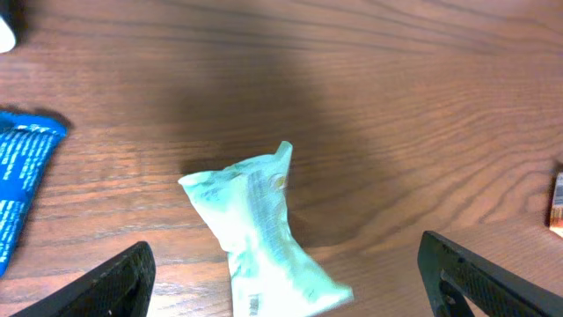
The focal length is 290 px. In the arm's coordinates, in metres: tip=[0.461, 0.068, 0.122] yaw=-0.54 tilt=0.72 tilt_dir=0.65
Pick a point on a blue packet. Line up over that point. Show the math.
Blue packet: pixel (32, 133)
Where the gripper would land: (229, 241)
Error right in the image ≈ -0.128 m
Error up in the image ≈ 0.067 m
Image right, in the arm's axes = (cos(yaw), sin(yaw)) = (cos(-0.54), sin(-0.54)) = (0.858, -0.514)
Image up, in the arm's axes = (-sin(yaw), cos(yaw)) = (0.514, 0.858)
Move = error right · image right + error up · image up = -0.128 · (0.858, -0.514) + 0.067 · (0.514, 0.858) = (-0.075, 0.123) m
Target = tip + move = (0.461, 0.068) + (-0.075, 0.123) = (0.386, 0.191) m
Distance to move = √((-0.075)² + 0.123²) = 0.144 m
Lined up before moving (within 0.02 m)? 0.144 ≥ 0.02, so no
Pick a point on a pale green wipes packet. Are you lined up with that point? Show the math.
Pale green wipes packet: pixel (282, 285)
Where the gripper would land: (229, 241)
Error right in the image ≈ 0.036 m
Error up in the image ≈ -0.029 m
Image right, in the arm's axes = (cos(yaw), sin(yaw)) = (cos(-0.54), sin(-0.54)) = (0.858, -0.514)
Image up, in the arm's axes = (-sin(yaw), cos(yaw)) = (0.514, 0.858)
Move = error right · image right + error up · image up = 0.036 · (0.858, -0.514) + (-0.029) · (0.514, 0.858) = (0.016, -0.043) m
Target = tip + move = (0.461, 0.068) + (0.016, -0.043) = (0.477, 0.025) m
Distance to move = √(0.016² + (-0.043)²) = 0.046 m
Lined up (within 0.02 m)? 0.046 ≥ 0.02, so no
